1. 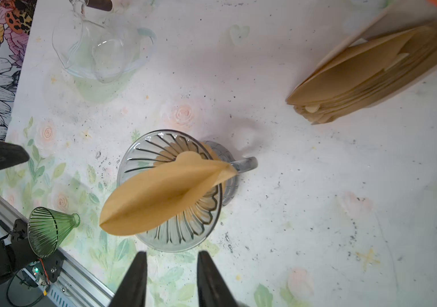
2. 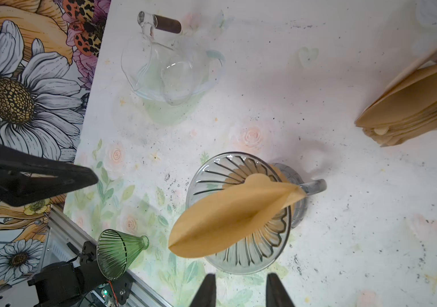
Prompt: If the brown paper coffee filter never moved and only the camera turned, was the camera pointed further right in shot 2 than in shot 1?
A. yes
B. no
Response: B

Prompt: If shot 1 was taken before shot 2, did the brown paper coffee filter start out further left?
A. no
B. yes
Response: B

